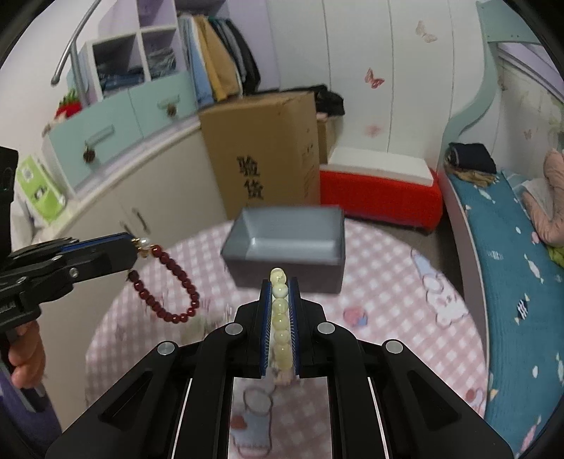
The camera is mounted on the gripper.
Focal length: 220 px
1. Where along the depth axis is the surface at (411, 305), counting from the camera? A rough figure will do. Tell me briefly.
Looks like 23 cm.
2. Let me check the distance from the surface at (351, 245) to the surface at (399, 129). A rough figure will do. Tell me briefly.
Approximately 127 cm.
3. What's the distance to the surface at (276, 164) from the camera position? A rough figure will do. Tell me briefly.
Maybe 87 cm.
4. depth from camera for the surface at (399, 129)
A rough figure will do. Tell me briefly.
114 cm.
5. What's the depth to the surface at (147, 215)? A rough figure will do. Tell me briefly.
That's 75 cm.
